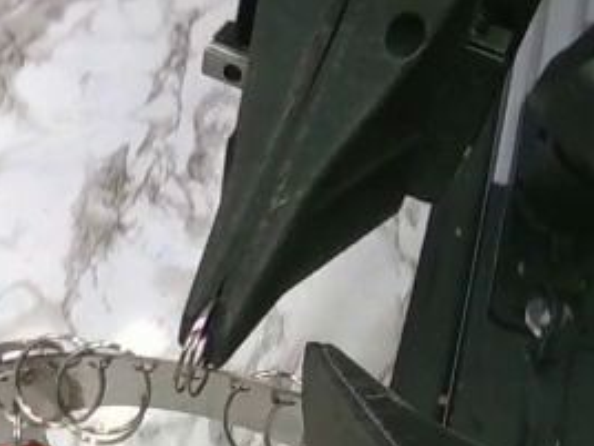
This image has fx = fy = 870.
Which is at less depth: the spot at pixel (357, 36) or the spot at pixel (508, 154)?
spot at pixel (357, 36)
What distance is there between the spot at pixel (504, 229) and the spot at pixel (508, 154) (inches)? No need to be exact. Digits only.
3
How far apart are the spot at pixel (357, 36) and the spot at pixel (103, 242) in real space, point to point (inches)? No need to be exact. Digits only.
15
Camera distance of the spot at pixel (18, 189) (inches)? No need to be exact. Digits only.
22
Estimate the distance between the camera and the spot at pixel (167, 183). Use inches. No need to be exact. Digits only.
23
